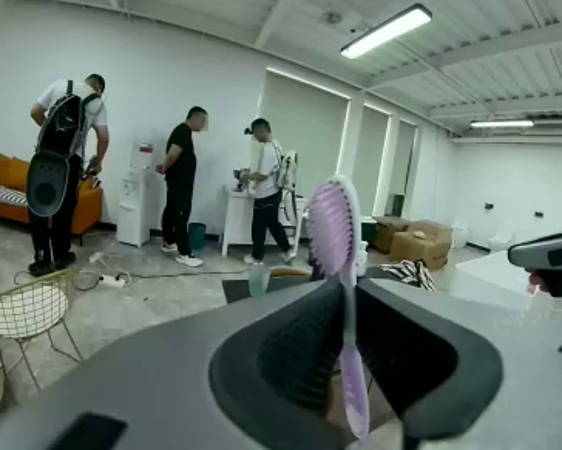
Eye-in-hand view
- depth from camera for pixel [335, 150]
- 360.6 centimeters
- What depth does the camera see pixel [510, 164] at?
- 321.2 centimeters
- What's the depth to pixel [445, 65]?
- 174.2 centimeters
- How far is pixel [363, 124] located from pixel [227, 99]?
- 230.9 centimeters
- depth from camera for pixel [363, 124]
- 361.1 centimeters
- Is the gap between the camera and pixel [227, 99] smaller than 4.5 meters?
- yes
